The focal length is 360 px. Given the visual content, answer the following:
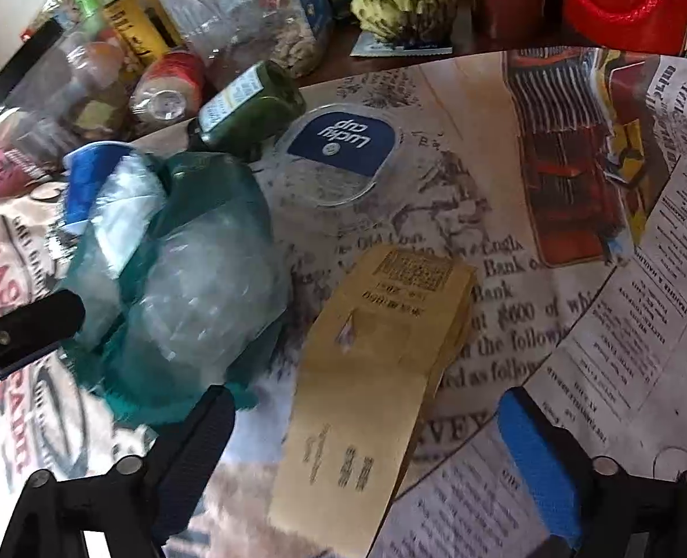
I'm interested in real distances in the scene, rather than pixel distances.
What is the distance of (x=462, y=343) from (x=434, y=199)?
69 millimetres

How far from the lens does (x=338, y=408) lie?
10.2 centimetres

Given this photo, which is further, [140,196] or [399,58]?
[399,58]

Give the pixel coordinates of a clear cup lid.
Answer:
[340,157]

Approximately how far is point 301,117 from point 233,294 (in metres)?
0.125

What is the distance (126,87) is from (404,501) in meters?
0.339

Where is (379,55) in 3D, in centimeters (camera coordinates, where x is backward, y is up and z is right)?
(-21.4, 15.7, 2.3)

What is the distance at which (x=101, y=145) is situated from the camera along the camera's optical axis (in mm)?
155

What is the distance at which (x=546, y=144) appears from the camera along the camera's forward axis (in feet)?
0.509

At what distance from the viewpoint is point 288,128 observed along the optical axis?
190 mm

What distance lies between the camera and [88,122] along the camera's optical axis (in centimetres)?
20.2

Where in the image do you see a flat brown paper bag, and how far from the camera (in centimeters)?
(374, 378), 9.8 centimeters

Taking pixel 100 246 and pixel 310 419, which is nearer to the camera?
pixel 310 419

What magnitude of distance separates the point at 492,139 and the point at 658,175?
100 millimetres

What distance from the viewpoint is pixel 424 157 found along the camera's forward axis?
169 mm

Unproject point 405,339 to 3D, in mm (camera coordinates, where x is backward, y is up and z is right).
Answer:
(-103, -18, 18)

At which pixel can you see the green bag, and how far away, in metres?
(188, 273), 0.110 metres

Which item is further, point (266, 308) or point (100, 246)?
point (100, 246)

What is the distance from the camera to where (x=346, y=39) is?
23.3 centimetres

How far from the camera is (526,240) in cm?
14.0
